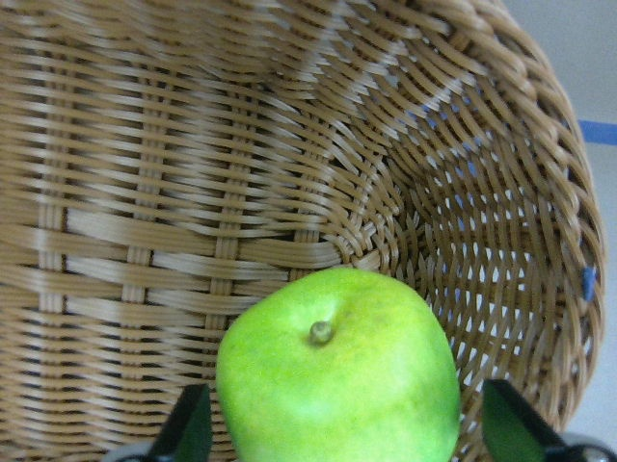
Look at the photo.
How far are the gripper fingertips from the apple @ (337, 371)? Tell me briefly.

1.1 inches, roughly.

